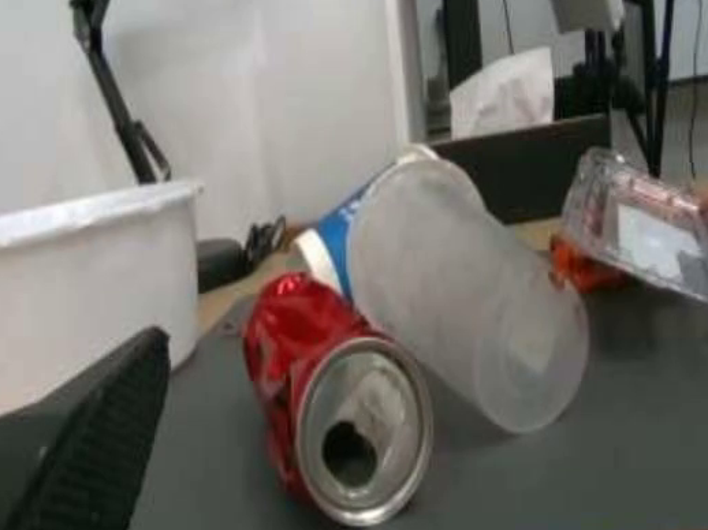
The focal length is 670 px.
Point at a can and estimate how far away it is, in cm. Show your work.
Pixel: (345, 395)
Opposite edges: (274, 467), (385, 337)
Span in the image = √((385 - 274)² + (467 - 337)²) = 171 px
Physical span ≈ 6.4 cm
Distance from the camera = focal length · physical span / span in the image = 670 · 6.4 / 171 = 25.1 cm
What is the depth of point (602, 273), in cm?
46.0
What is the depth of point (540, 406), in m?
0.289
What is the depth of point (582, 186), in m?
0.428
